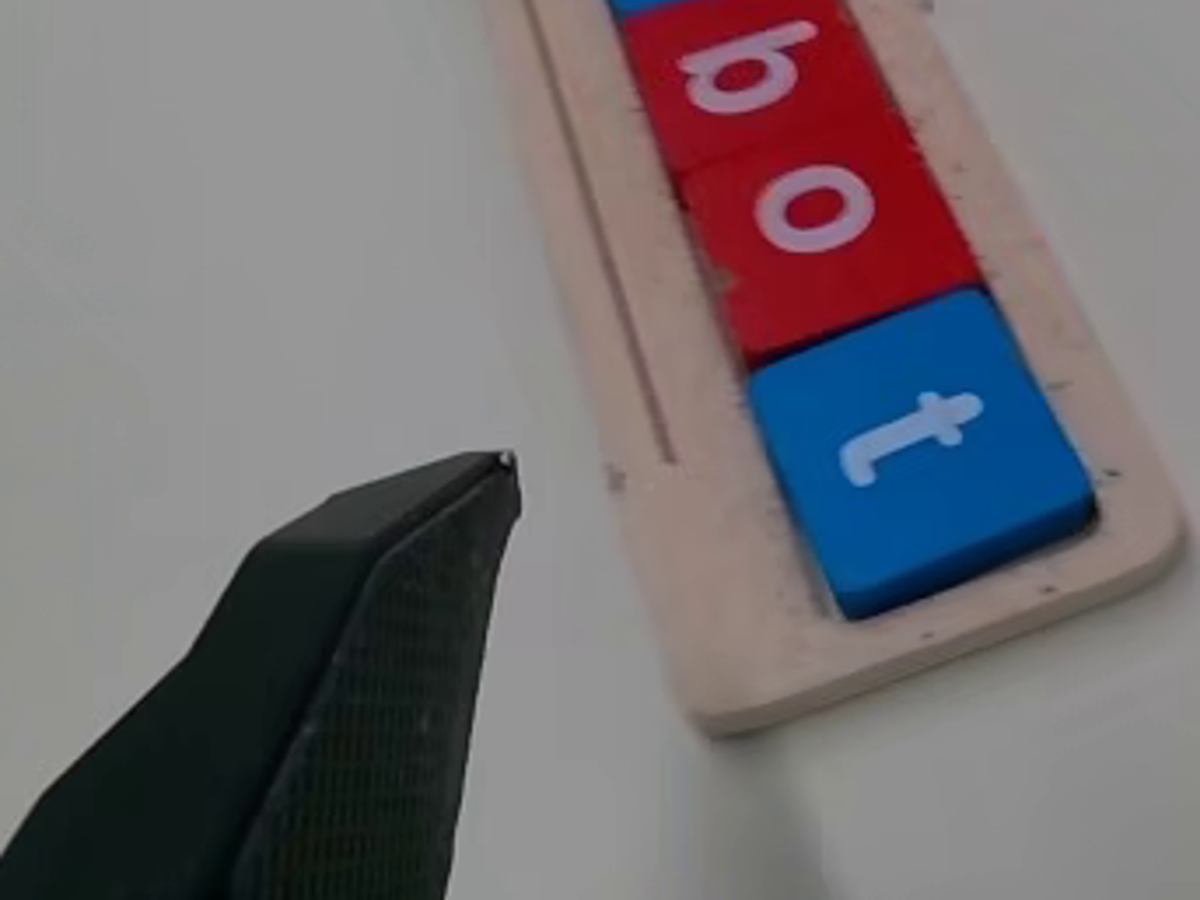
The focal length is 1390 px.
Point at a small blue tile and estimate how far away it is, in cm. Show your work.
Pixel: (928, 464)
Endpoints: (791, 505), (1045, 396)
Apparent size = √((1045 − 791)² + (505 − 396)²) = 276 px
Real size ≈ 3.1 cm
Depth = focal length × real size ÷ apparent size = 1390 × 3.1 ÷ 276 = 15.6 cm
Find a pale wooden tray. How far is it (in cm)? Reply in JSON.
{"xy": [764, 649], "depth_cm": 15.0}
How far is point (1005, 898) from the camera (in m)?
0.138
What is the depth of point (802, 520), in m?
0.154
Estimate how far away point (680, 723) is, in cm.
15.2
